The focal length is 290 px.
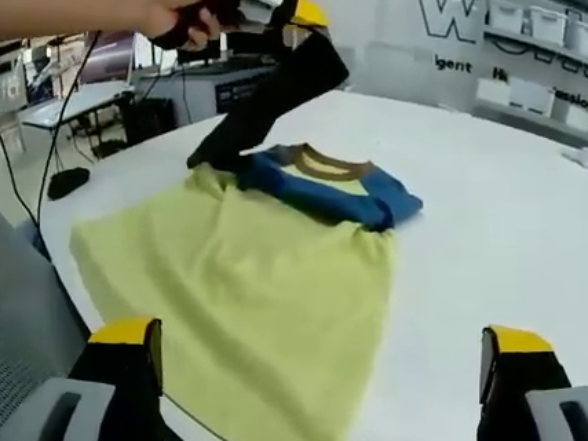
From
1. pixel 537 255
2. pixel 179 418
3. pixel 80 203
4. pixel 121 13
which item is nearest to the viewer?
pixel 179 418

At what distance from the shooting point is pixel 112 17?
0.182m

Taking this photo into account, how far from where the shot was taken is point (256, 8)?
0.228 metres

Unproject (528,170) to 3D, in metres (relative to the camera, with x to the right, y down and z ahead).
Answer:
(0.523, -0.100, 0.491)

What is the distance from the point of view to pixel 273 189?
1.318 feet

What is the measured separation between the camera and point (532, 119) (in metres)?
1.440

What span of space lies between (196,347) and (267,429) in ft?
0.279

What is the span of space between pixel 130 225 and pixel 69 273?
4.17 inches

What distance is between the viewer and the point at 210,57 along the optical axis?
2.682 metres

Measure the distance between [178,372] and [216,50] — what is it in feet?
10.705

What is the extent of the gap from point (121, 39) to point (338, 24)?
224.4 centimetres

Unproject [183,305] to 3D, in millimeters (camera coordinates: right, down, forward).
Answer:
(-96, 75, 234)

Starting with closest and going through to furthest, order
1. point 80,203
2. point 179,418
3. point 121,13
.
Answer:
point 179,418 → point 121,13 → point 80,203

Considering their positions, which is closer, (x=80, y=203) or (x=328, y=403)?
(x=328, y=403)

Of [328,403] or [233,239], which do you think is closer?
[328,403]

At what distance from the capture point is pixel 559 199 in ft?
1.260

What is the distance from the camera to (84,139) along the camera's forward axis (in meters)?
3.201

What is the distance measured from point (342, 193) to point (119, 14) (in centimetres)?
32.9

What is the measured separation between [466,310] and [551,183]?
468mm

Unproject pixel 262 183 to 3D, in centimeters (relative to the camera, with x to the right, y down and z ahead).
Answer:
(-4.5, -5.1, 40.7)

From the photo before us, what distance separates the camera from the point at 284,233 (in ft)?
1.063

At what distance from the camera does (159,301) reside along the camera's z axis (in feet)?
0.785
